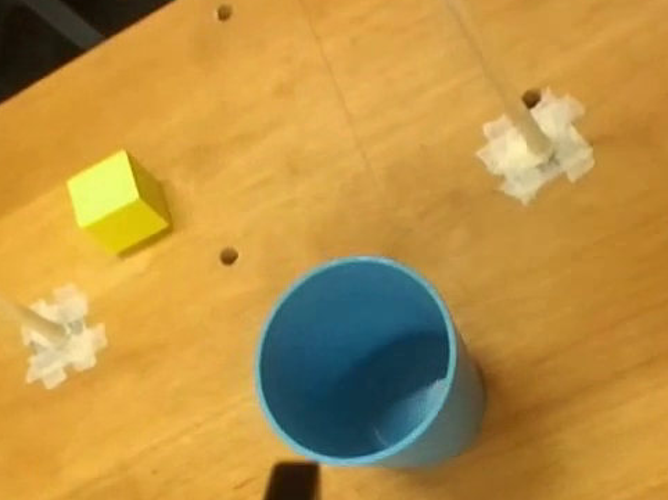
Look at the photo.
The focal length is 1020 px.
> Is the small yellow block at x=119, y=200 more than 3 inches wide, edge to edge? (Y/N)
N
